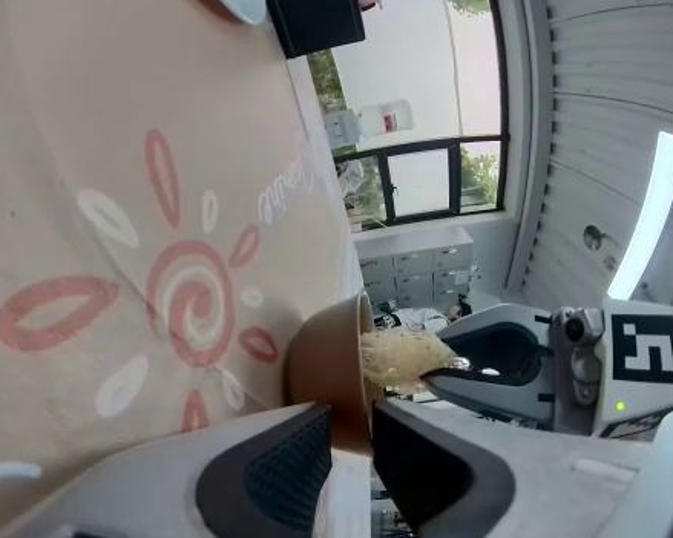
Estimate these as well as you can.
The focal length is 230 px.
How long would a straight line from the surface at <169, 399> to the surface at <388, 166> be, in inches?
About 116.5 inches
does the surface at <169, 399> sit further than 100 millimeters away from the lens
No
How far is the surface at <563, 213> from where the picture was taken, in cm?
About 191.5 centimeters
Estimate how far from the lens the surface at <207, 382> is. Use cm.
About 7.4 centimeters
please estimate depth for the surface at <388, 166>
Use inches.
About 103.9 inches
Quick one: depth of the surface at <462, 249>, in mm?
About 2349 millimeters
